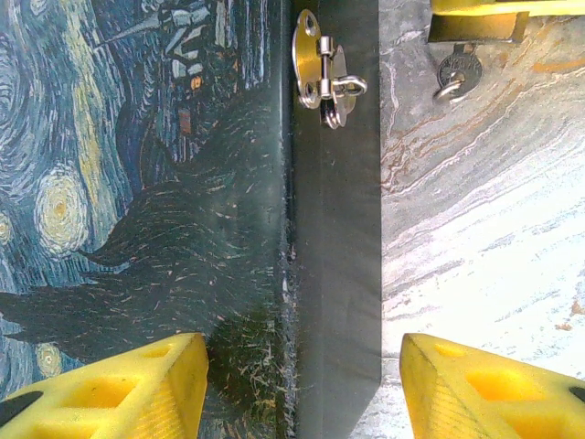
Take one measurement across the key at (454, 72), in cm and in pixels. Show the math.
Physical size ≈ 1.6 cm
Endpoints: (438, 70), (481, 77)
Apparent size = sqrt((481 - 438)^2 + (77 - 70)^2) = 44 px
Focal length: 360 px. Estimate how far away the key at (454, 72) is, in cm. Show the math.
Distance from the camera = focal length * physical size / apparent size = 360 * 1.6 / 44 = 13.1 cm
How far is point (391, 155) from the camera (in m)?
0.152
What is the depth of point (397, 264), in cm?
15.2
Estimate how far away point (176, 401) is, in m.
0.072
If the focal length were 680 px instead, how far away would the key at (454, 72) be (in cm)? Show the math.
Distance from the camera = focal length * physical size / apparent size = 680 * 1.6 / 44 = 24.7 cm
